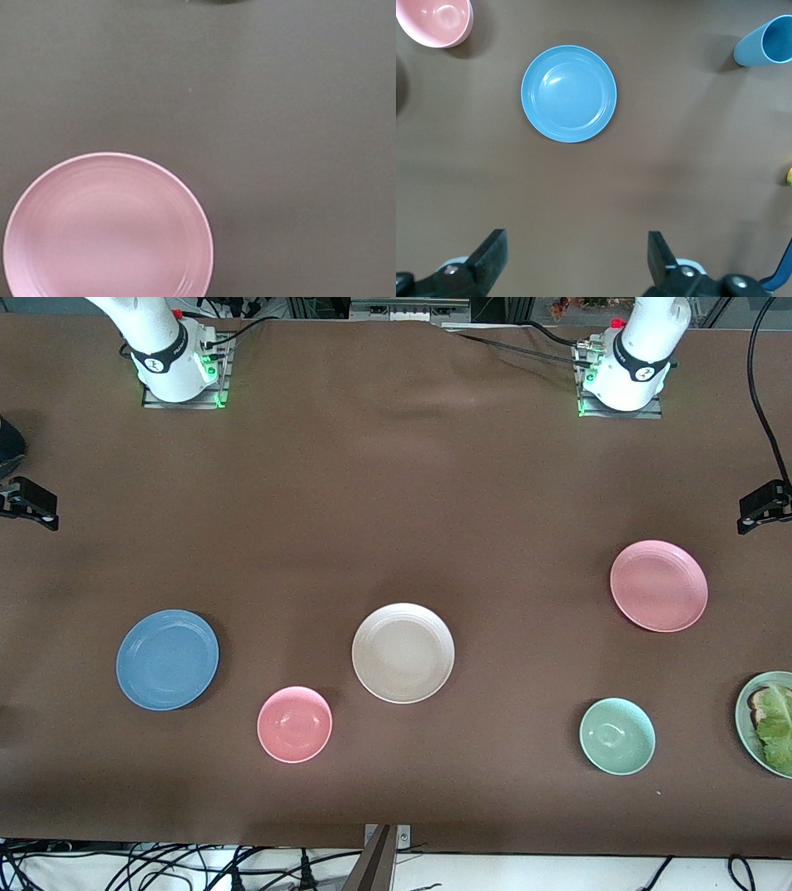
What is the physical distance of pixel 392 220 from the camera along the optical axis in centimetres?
56.3

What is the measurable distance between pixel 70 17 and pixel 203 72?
0.438ft

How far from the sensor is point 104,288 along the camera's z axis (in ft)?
1.751

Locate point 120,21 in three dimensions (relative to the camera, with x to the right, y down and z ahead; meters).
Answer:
(-0.073, -0.117, 0.519)

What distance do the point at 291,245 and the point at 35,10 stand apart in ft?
1.089

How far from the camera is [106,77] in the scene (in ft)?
1.709

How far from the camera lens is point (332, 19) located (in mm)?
541

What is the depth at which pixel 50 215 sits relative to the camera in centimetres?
52.0

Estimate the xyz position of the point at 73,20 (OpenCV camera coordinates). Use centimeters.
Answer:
(-11.6, -11.8, 51.4)

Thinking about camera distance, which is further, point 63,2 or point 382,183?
point 382,183

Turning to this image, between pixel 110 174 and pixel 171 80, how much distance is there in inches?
4.15

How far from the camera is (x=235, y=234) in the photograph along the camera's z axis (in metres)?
0.547

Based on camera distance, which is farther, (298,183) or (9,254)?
(298,183)

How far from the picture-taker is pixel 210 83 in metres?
0.533

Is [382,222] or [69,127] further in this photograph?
[382,222]

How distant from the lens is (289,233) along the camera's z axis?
552 millimetres

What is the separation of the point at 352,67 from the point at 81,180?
277mm

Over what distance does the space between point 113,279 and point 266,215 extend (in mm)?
163

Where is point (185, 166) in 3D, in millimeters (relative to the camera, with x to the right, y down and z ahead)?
(-13, 18, 536)

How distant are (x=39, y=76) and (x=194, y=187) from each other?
18.2 cm

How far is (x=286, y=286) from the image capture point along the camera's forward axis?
1.825 ft
